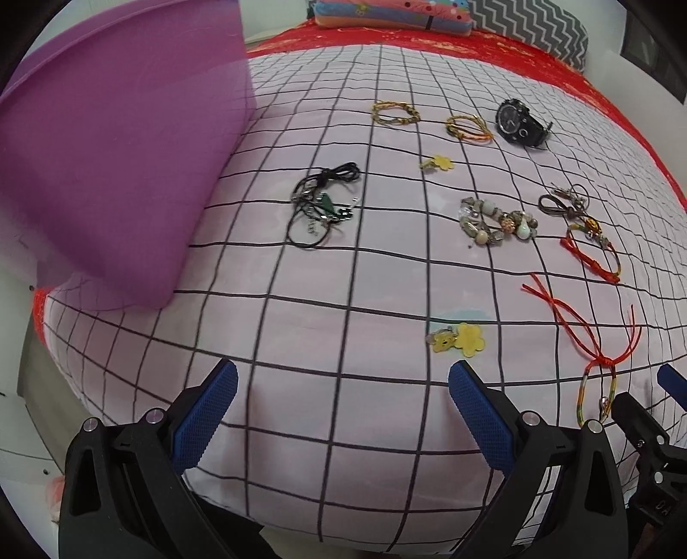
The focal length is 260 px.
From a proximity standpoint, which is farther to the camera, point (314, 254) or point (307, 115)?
point (307, 115)

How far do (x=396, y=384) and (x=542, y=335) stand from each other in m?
0.104

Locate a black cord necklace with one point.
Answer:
(320, 206)

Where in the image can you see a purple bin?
[112,171]

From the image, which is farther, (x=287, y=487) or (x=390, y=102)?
(x=390, y=102)

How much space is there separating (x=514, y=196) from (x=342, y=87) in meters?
0.269

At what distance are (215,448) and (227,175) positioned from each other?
22.5 cm

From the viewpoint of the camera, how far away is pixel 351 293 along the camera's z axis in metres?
0.156

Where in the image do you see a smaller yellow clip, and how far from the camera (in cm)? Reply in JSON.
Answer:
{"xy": [437, 163], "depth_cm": 20.9}

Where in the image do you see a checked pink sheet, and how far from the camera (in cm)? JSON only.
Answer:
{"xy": [300, 326], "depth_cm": 14.8}

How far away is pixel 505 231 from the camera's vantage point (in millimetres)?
170

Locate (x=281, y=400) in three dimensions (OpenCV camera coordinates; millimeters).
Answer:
(-34, 61, 131)

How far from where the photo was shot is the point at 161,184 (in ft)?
0.434

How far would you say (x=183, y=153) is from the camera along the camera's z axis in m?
0.148

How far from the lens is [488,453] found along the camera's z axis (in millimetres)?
67

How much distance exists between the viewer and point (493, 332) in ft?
0.463

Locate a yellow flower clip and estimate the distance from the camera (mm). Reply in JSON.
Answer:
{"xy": [462, 339], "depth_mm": 141}

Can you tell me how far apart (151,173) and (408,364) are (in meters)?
0.192

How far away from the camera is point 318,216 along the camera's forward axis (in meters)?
0.181

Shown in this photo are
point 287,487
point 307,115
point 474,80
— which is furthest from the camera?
point 474,80

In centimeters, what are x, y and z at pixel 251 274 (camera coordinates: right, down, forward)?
(-6.0, -0.8, 16.5)

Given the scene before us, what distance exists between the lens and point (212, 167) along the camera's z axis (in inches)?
7.79
